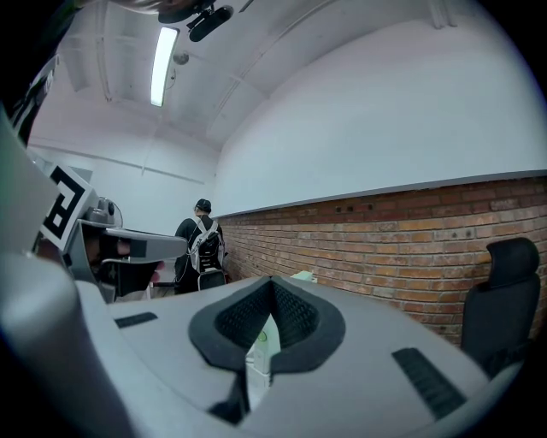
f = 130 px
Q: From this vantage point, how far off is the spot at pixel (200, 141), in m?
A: 2.414 m
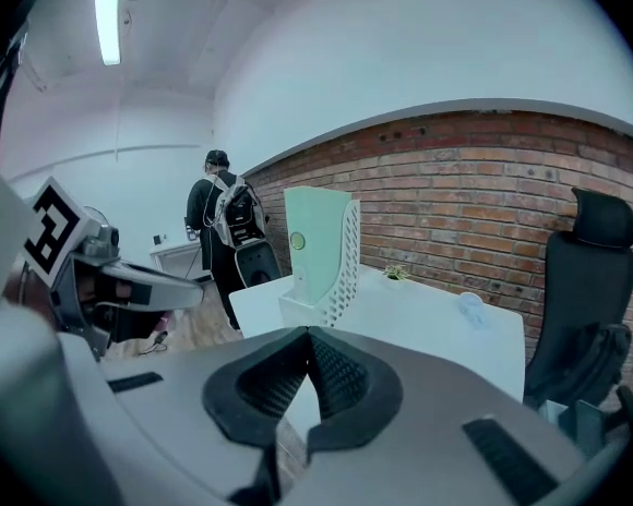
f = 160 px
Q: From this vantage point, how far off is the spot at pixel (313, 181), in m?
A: 1.049 m
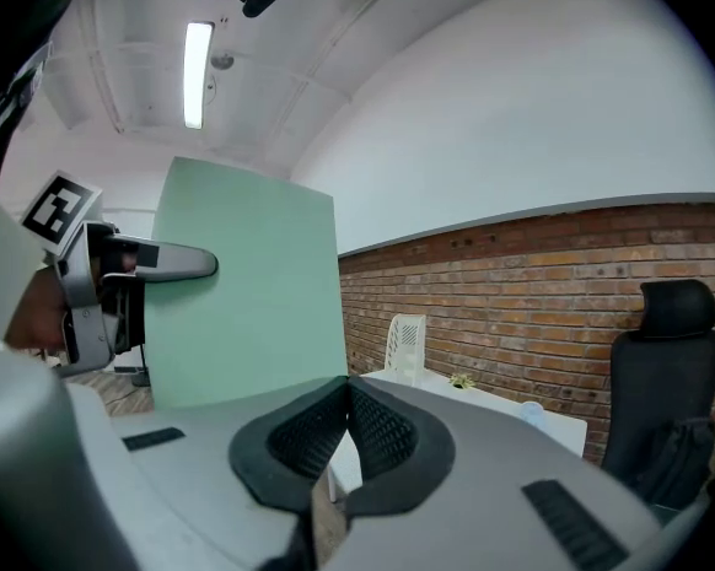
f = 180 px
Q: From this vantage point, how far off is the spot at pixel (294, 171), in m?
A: 2.551 m
